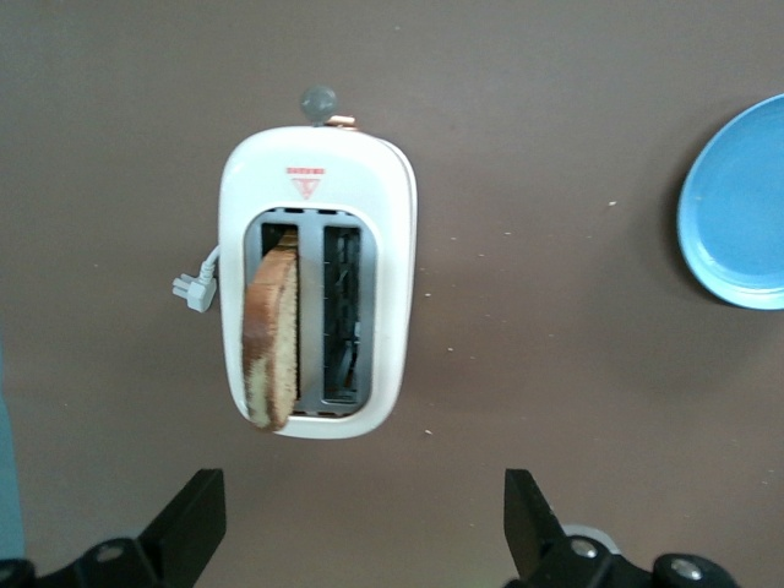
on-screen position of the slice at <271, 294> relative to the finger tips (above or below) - above
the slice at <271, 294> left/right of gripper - left
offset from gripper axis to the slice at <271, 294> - left: 6cm, up: 6cm
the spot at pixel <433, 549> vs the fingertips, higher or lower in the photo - lower
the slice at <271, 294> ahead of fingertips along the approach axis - 11cm
